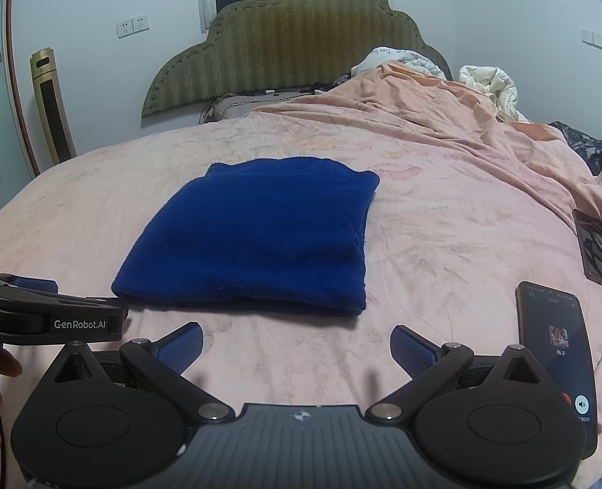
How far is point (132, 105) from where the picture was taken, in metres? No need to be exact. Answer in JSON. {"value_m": 1.24}
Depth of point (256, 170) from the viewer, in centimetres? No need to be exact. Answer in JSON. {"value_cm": 37}
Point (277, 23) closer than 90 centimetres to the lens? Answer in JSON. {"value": false}
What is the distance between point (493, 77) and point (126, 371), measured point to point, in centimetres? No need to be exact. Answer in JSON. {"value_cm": 100}
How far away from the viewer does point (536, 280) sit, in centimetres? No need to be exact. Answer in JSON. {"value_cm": 22}
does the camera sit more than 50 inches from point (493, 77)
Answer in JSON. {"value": false}
